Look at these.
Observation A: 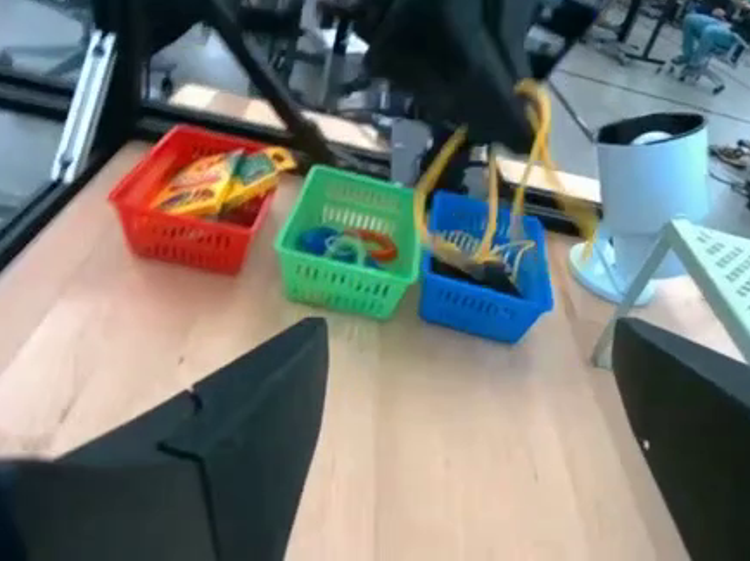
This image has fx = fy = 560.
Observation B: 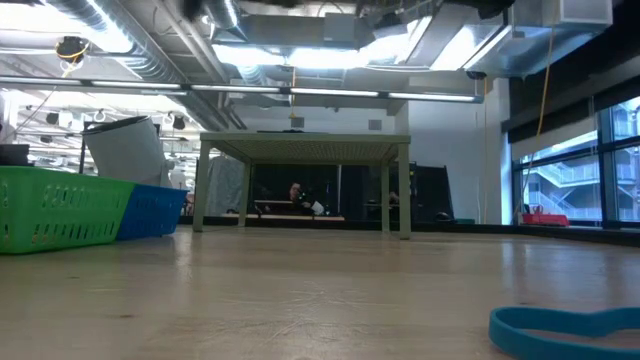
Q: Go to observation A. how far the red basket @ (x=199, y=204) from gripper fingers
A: Looks like 41.6 cm.
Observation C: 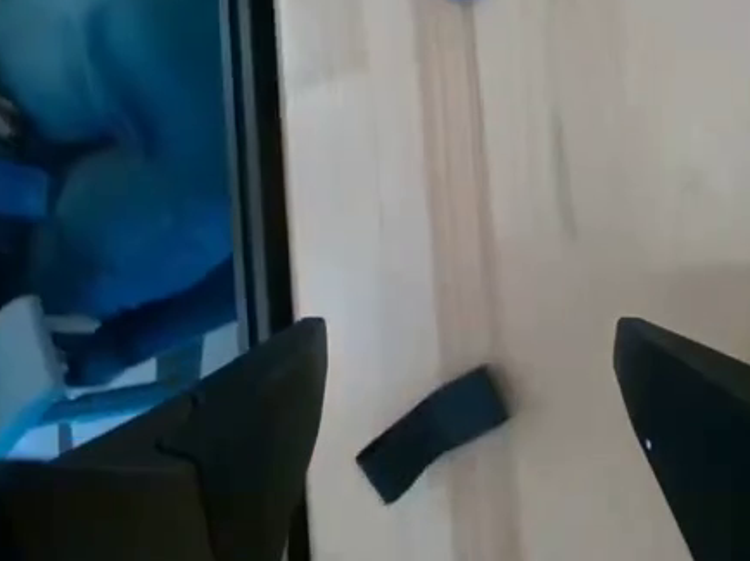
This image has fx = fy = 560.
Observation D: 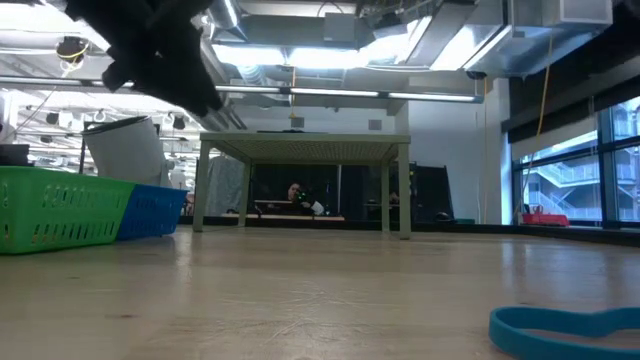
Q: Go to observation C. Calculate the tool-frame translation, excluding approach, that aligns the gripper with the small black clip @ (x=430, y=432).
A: Jog 0.9 cm left and 7.2 cm down.
